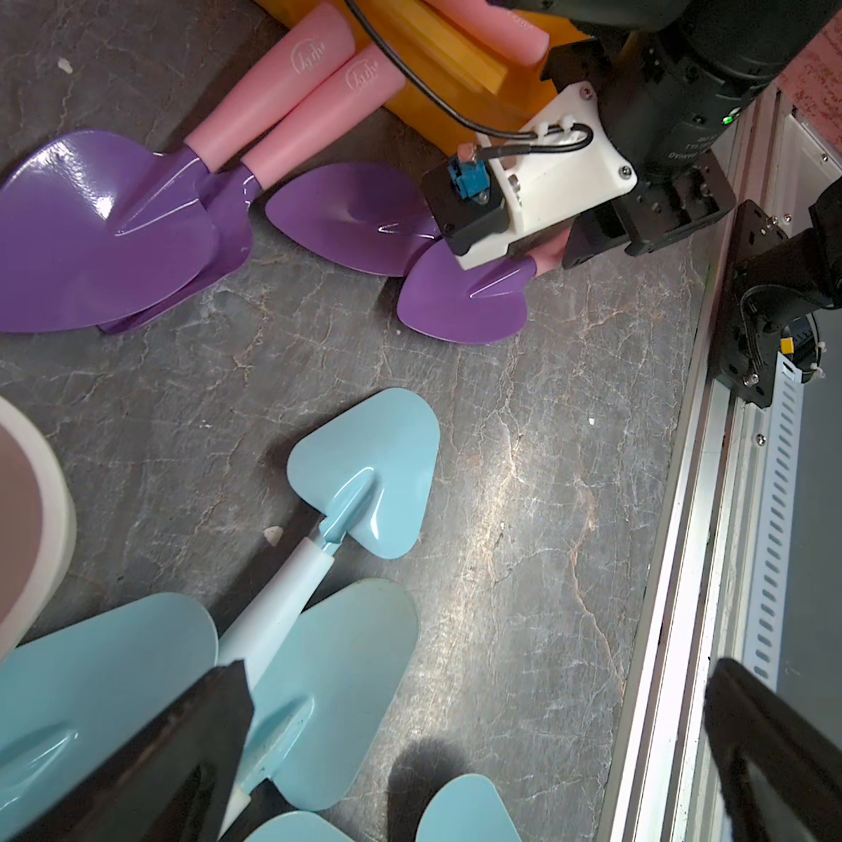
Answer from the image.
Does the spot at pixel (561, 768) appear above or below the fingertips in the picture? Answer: below
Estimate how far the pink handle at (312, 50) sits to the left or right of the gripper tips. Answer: left by 0.082m
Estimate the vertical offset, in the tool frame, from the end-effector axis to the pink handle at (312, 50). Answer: up by 0.136m
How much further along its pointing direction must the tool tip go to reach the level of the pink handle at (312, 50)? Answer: roughly 0.232m
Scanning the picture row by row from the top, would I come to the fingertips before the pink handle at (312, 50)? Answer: no
